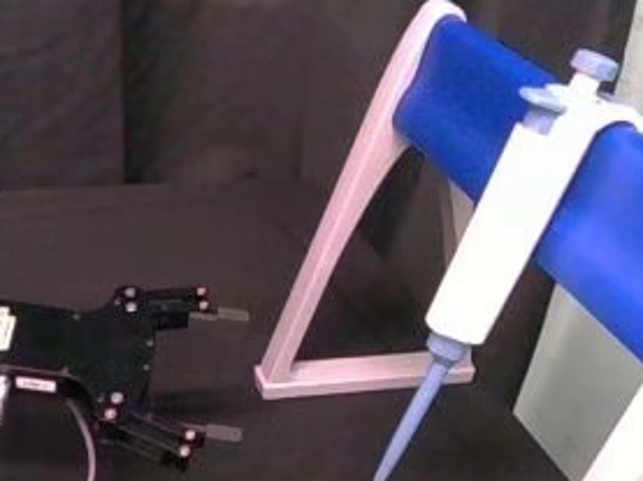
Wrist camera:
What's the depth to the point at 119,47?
around 85.1 centimetres
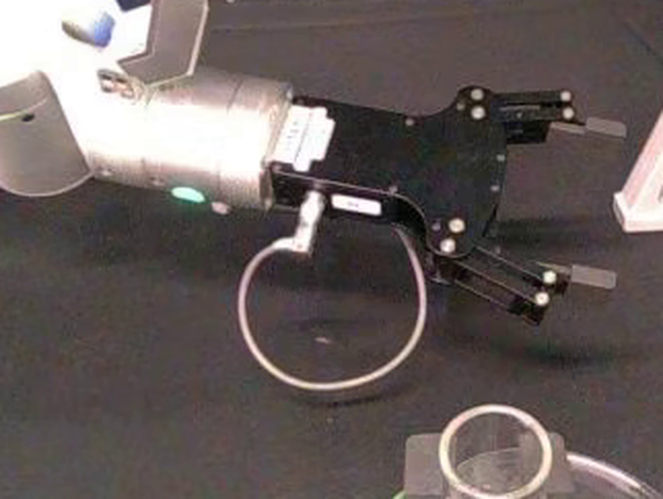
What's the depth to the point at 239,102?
around 34.3 centimetres
